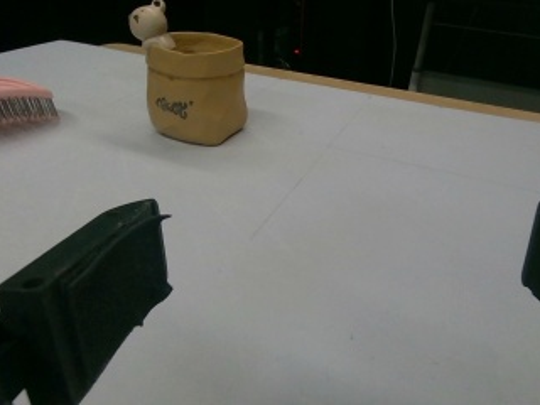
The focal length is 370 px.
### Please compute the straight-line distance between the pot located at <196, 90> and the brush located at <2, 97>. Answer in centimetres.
17.4

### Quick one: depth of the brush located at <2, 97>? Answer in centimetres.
30.8

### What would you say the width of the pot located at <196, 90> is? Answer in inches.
3.1

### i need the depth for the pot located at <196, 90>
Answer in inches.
11.2

